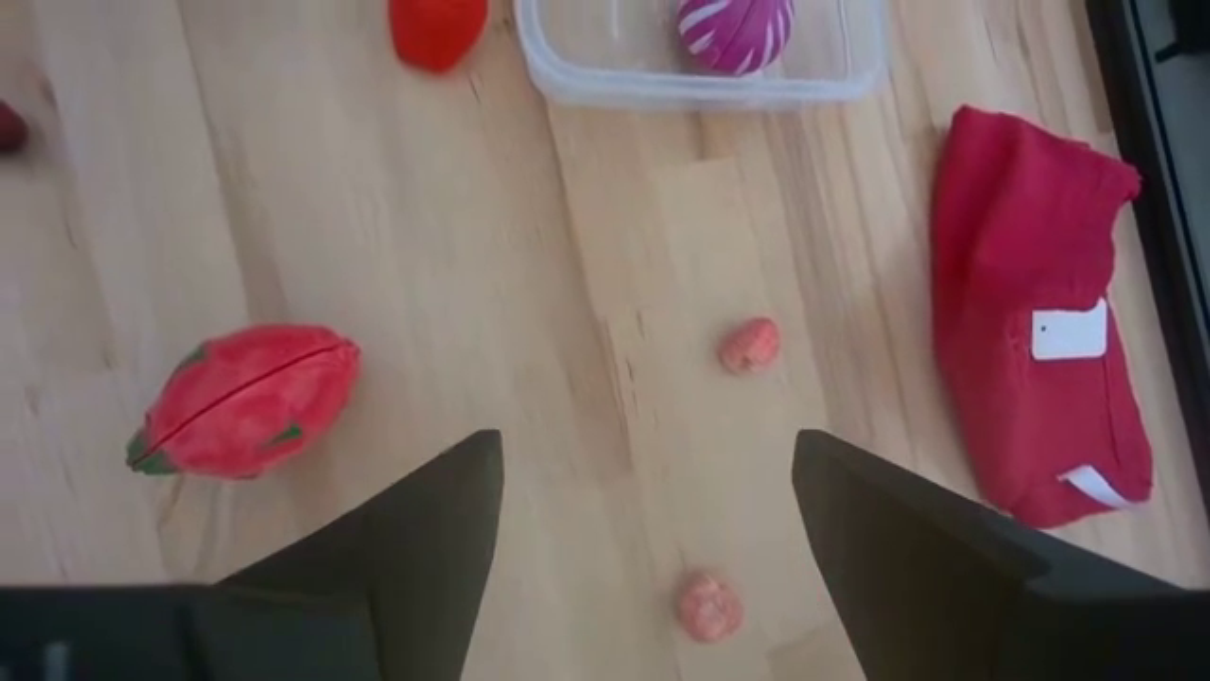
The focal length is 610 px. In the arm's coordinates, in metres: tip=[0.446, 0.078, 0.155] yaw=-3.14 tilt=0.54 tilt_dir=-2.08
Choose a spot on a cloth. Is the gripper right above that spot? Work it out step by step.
Cloth: pixel (1031, 192)
Where the gripper would land: (517, 425)
Offset right in the image ≈ 0.271 m
Offset up in the image ≈ 0.124 m
Image right, in the arm's axes = (cos(yaw), sin(yaw)) = (cos(-3.14), sin(-3.14)) = (-1.000, -0.002)
Image up, in the arm's axes = (-sin(yaw), cos(yaw)) = (0.002, -1.000)
Move = offset right × image right + offset up × image up = 0.271 × (-1.000, -0.002) + 0.124 × (0.002, -1.000) = (-0.271, -0.125) m
New position = tip + move = (0.446, 0.078) + (-0.271, -0.125) = (0.175, -0.047) m
Distance to move = √((-0.271)² + (-0.125)²) = 0.298 m
Lined up (within 0.02 m)? 0.298 ≥ 0.02, so no
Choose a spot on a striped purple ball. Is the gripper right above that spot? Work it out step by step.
Striped purple ball: pixel (732, 29)
Where the gripper would land: (517, 425)
Offset right in the image ≈ 0.087 m
Offset up in the image ≈ 0.175 m
Image right, in the arm's axes = (cos(yaw), sin(yaw)) = (cos(-3.14), sin(-3.14)) = (-1.000, -0.002)
Image up, in the arm's axes = (-sin(yaw), cos(yaw)) = (0.002, -1.000)
Move = offset right × image right + offset up × image up = 0.087 × (-1.000, -0.002) + 0.175 × (0.002, -1.000) = (-0.087, -0.175) m
New position = tip + move = (0.446, 0.078) + (-0.087, -0.175) = (0.359, -0.097) m
Distance to move = √((-0.087)² + (-0.175)²) = 0.195 m
Lined up (within 0.02 m)? 0.195 ≥ 0.02, so no
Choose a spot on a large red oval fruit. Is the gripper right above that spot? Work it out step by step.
Large red oval fruit: pixel (254, 396)
Where the gripper would land: (517, 425)
Offset right in the image ≈ -0.093 m
Offset up in the image ≈ 0.010 m
Image right, in the arm's axes = (cos(yaw), sin(yaw)) = (cos(-3.14), sin(-3.14)) = (-1.000, -0.002)
Image up, in the arm's axes = (-sin(yaw), cos(yaw)) = (0.002, -1.000)
Move = offset right × image right + offset up × image up = -0.093 × (-1.000, -0.002) + 0.010 × (0.002, -1.000) = (0.093, -0.010) m
New position = tip + move = (0.446, 0.078) + (0.093, -0.010) = (0.539, 0.068) m
Distance to move = √(0.093² + (-0.010)²) = 0.094 m
Lined up (within 0.02 m)? 0.094 ≥ 0.02, so no
